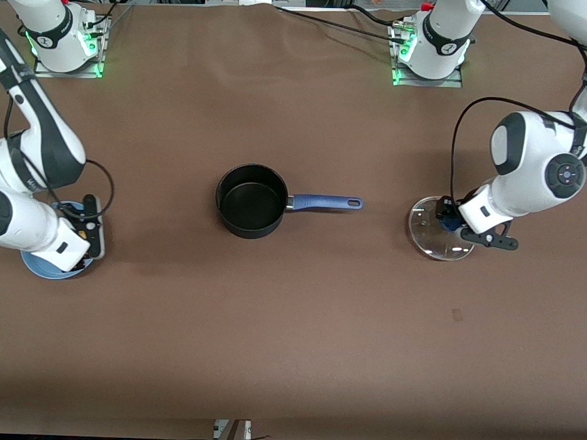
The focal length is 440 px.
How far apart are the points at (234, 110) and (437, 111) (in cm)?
55.7
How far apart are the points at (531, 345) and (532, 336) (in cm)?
2.3
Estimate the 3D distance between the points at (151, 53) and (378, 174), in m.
0.729
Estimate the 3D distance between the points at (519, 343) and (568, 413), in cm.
16.9
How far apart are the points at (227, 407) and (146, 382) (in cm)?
19.1
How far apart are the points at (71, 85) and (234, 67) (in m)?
0.459
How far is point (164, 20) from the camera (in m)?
1.318
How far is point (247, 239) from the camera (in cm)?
110.1
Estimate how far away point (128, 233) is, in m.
1.105
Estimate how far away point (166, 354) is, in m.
1.012
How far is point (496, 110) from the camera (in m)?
1.217
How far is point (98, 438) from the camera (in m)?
0.956
